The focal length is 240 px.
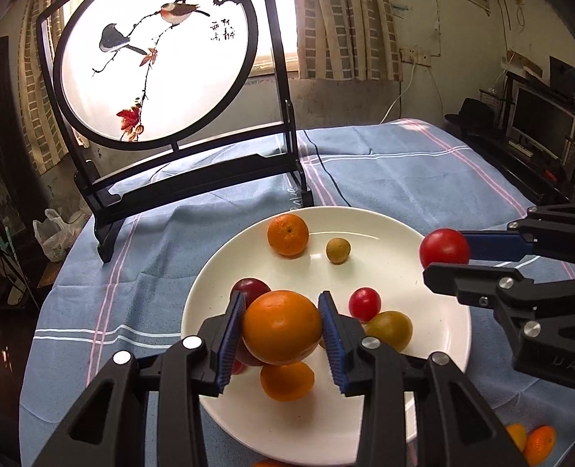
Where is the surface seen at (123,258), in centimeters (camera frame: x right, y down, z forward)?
(-24.8, 3.6, 29.7)

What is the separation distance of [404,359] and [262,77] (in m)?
1.029

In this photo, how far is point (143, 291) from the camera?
9.48 inches

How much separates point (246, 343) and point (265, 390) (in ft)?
0.240

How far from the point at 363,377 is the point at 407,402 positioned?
12.0 centimetres

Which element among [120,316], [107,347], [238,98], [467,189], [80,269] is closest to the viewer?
[107,347]

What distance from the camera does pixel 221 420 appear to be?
0.395ft

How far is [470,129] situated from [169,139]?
1234 millimetres

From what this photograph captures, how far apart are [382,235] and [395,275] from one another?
48 millimetres

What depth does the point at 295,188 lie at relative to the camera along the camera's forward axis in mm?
361

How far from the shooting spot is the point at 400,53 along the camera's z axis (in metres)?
0.770

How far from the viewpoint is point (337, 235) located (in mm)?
269

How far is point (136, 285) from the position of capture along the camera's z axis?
240 millimetres

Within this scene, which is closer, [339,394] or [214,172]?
[339,394]

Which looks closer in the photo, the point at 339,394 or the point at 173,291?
the point at 339,394

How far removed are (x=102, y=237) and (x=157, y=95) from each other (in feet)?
0.783

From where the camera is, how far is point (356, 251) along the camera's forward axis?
0.841 ft

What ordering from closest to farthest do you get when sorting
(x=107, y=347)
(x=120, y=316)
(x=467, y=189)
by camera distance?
1. (x=107, y=347)
2. (x=120, y=316)
3. (x=467, y=189)

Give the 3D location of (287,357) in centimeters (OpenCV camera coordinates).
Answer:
(0.0, 5.4, 9.3)

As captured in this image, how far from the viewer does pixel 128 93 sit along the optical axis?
0.227 metres

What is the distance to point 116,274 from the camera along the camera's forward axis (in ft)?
0.896

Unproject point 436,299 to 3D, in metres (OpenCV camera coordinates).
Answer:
(0.145, 0.063, 0.191)

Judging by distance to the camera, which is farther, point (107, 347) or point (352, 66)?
point (352, 66)
